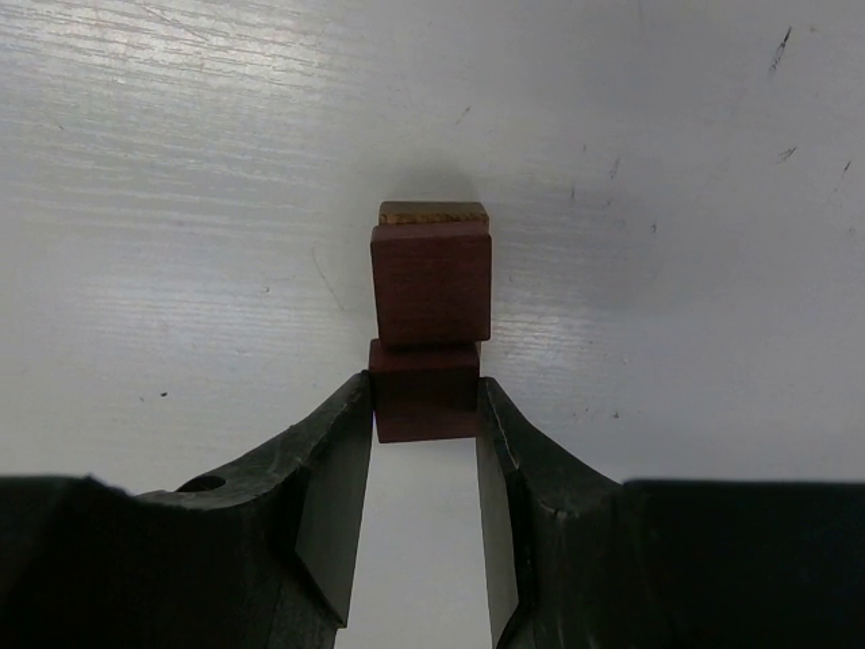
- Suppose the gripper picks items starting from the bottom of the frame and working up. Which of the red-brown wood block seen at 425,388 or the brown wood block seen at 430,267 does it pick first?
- the red-brown wood block
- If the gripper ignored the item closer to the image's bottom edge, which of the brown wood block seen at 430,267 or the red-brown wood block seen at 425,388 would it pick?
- the brown wood block
